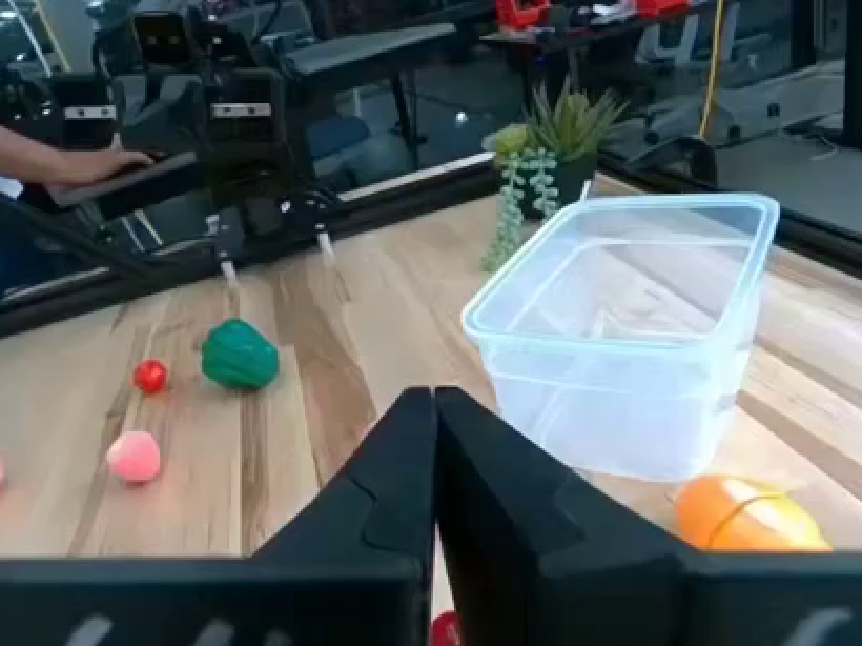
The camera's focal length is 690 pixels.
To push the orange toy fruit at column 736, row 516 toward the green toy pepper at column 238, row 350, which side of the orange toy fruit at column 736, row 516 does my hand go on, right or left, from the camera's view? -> Right.
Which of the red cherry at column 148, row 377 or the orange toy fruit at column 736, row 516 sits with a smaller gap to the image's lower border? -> The orange toy fruit.
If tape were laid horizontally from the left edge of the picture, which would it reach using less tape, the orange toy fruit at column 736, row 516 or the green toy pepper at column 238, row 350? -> The green toy pepper.
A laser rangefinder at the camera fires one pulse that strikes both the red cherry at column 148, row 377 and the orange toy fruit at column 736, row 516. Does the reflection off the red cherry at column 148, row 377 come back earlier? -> No.
